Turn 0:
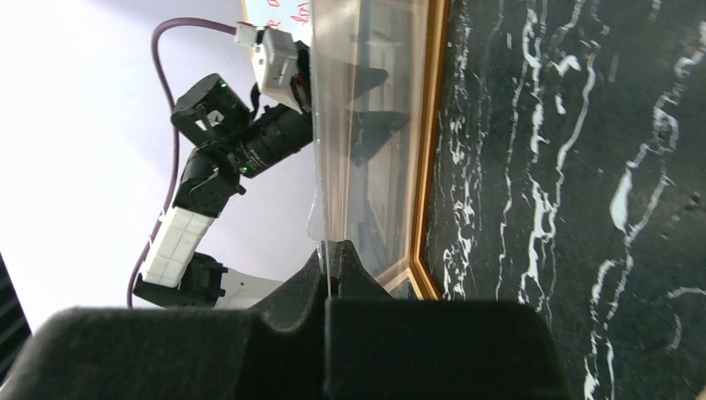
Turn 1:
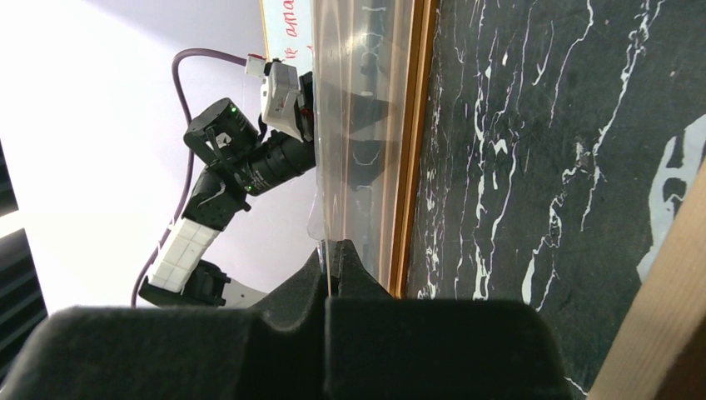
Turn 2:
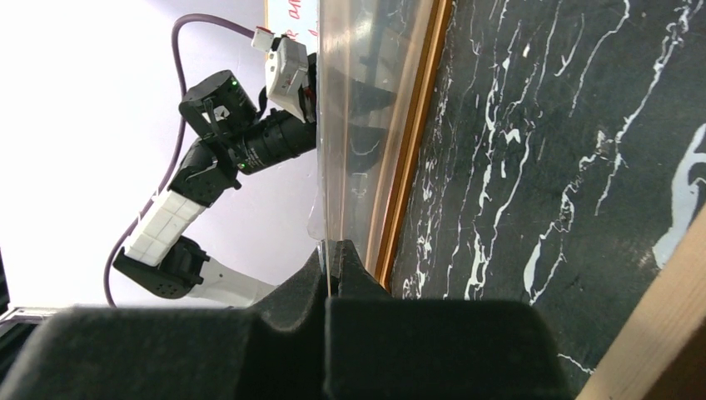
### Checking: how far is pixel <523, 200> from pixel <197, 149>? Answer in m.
0.379m

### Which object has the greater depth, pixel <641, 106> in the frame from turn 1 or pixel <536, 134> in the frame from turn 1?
Pixel <536, 134> in the frame from turn 1

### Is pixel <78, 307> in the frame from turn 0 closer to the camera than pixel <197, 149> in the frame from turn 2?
No

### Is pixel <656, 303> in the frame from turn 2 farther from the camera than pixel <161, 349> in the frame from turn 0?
Yes

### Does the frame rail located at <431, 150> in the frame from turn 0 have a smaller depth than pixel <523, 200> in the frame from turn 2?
No

